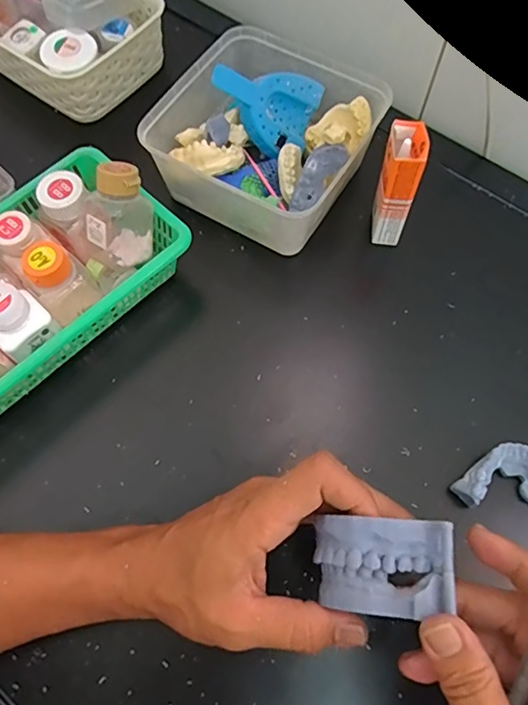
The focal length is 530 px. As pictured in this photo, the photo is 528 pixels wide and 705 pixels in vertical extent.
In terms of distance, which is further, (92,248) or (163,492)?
(92,248)

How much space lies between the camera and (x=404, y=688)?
325 millimetres

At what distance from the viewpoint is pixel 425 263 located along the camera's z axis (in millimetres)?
450

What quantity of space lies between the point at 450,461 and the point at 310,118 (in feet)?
1.036

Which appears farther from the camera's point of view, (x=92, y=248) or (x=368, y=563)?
(x=92, y=248)

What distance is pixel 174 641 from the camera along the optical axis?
335 millimetres

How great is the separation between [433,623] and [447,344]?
23.8cm

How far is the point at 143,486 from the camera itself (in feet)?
1.232

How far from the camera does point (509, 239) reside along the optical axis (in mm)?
461

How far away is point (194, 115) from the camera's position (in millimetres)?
468

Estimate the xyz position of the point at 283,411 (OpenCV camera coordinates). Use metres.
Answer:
(0.015, 0.045, 0.396)

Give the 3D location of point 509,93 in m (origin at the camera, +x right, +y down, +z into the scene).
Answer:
(0.270, -0.284, 0.578)

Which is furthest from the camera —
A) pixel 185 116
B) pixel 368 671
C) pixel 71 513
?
pixel 185 116

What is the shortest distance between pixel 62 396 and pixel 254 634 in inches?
9.64

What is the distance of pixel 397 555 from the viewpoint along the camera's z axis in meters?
0.258

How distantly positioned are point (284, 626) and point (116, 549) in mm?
108

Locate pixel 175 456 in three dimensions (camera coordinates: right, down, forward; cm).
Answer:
(-6.5, 7.6, 38.5)

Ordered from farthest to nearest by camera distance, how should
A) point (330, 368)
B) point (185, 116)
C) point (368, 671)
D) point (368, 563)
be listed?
point (185, 116) > point (330, 368) > point (368, 671) > point (368, 563)

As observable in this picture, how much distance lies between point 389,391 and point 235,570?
7.50 inches

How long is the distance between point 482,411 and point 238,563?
0.738 feet

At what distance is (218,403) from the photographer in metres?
0.399

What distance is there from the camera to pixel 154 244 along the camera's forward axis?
16.45 inches

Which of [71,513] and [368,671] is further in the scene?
[71,513]
